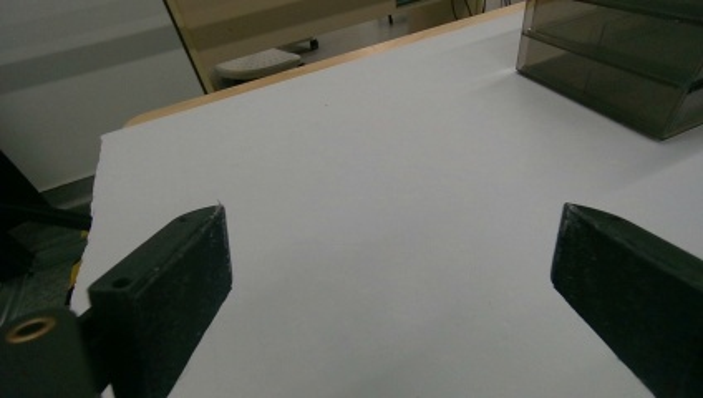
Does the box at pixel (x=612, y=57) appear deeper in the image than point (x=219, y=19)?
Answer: No.
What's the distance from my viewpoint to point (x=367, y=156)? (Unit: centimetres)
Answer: Approx. 25.9 cm.
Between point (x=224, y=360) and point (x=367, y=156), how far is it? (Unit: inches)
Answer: Approx. 6.2 in.
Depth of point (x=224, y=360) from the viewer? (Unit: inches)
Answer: Approx. 6.4 in.
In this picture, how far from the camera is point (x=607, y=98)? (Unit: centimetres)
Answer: Approx. 24.8 cm.
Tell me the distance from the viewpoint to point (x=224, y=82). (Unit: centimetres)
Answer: Approx. 185.0 cm.
